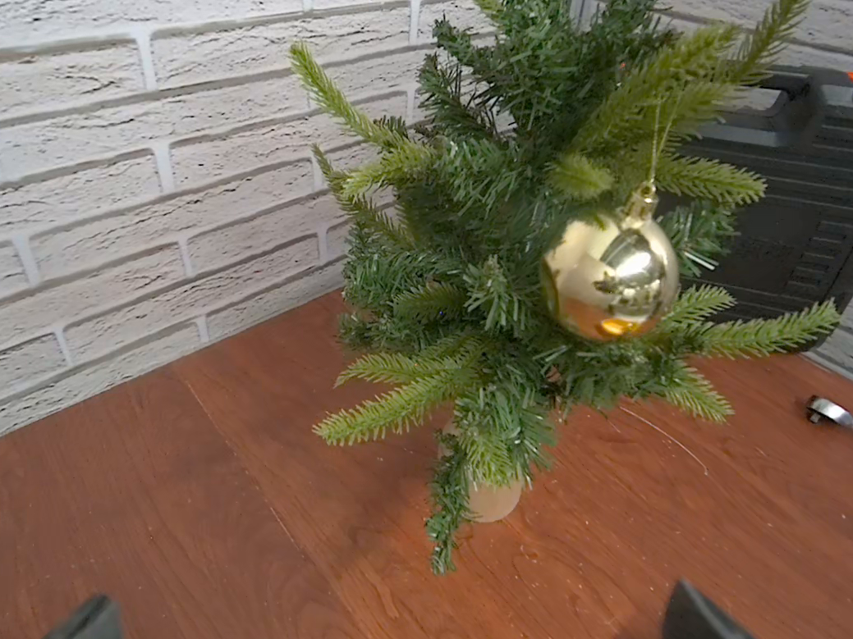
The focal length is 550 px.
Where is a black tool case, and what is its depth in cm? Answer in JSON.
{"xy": [813, 198], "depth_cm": 56.3}
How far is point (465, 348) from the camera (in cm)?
34.2
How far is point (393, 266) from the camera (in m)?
0.37
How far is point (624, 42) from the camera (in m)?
0.29
